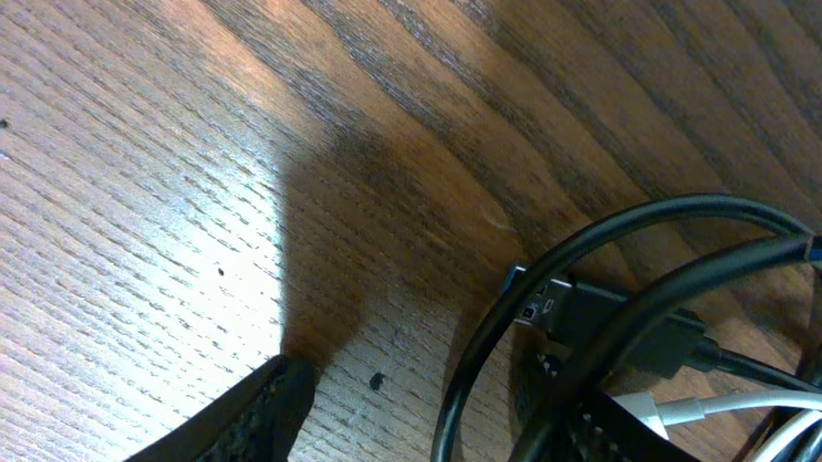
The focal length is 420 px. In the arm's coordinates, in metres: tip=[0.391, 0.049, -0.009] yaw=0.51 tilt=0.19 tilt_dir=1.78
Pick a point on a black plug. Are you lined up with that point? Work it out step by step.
Black plug: pixel (585, 315)
Spot straight below the gripper: (409, 373)
Gap right in the picture ≈ 0.038 m
Gap up in the picture ≈ 0.017 m
Picture right, in the arm's axes = (cos(yaw), sin(yaw)) = (cos(0.51), sin(0.51)) = (0.873, 0.488)
Picture up, in the arm's axes = (-sin(yaw), cos(yaw)) = (-0.488, 0.873)
Move = gap right × picture right + gap up × picture up = 0.038 × (0.873, 0.488) + 0.017 × (-0.488, 0.873) = (0.025, 0.033) m
New position = tip + move = (0.391, 0.049) + (0.025, 0.033) = (0.416, 0.082) m
Length of the move = √(0.025² + 0.033²) = 0.041 m
Lined up (within 0.02 m)? 0.041 ≥ 0.02, so no
